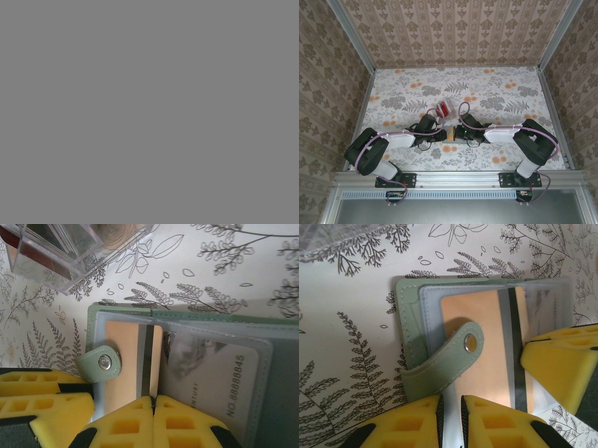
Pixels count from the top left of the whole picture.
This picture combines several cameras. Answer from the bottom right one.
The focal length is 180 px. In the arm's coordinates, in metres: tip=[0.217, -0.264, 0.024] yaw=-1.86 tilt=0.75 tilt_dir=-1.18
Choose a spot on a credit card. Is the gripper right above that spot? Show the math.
Credit card: at (486, 317)
Spot straight below the gripper: (449, 400)
Gap right in the image ≈ 0.025 m
Gap up in the image ≈ 0.045 m
Image right, in the arm's axes = (cos(yaw), sin(yaw)) = (cos(-1.86), sin(-1.86)) = (-0.285, -0.958)
Image up, in the arm's axes = (-sin(yaw), cos(yaw)) = (0.958, -0.285)
Move = gap right · image right + gap up · image up = 0.025 · (-0.285, -0.958) + 0.045 · (0.958, -0.285) = (0.036, -0.037) m
New position = tip + move = (0.217, -0.264) + (0.036, -0.037) = (0.253, -0.301) m
Distance to move = √(0.036² + (-0.037)²) = 0.052 m
Lined up (within 0.02 m)? 0.052 ≥ 0.02, so no
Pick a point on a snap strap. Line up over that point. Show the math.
Snap strap: at (457, 350)
Spot straight below the gripper: (449, 400)
Gap right in the image ≈ 0.001 m
Gap up in the image ≈ 0.027 m
Image right, in the arm's axes = (cos(yaw), sin(yaw)) = (cos(-1.86), sin(-1.86)) = (-0.285, -0.958)
Image up, in the arm's axes = (-sin(yaw), cos(yaw)) = (0.958, -0.285)
Move = gap right · image right + gap up · image up = 0.001 · (-0.285, -0.958) + 0.027 · (0.958, -0.285) = (0.026, -0.009) m
New position = tip + move = (0.217, -0.264) + (0.026, -0.009) = (0.243, -0.273) m
Distance to move = √(0.026² + (-0.009)²) = 0.028 m
Lined up before the move (within 0.02 m)? 0.028 ≥ 0.02, so no
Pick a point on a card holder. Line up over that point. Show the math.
Card holder: at (407, 327)
Spot straight below the gripper: (449, 400)
Gap right in the image ≈ -0.021 m
Gap up in the image ≈ 0.039 m
Image right, in the arm's axes = (cos(yaw), sin(yaw)) = (cos(-1.86), sin(-1.86)) = (-0.285, -0.958)
Image up, in the arm's axes = (-sin(yaw), cos(yaw)) = (0.958, -0.285)
Move = gap right · image right + gap up · image up = -0.021 · (-0.285, -0.958) + 0.039 · (0.958, -0.285) = (0.043, 0.009) m
New position = tip + move = (0.217, -0.264) + (0.043, 0.009) = (0.260, -0.255) m
Distance to move = √(0.043² + 0.009²) = 0.044 m
Lined up before the move (within 0.02 m)? 0.044 ≥ 0.02, so no
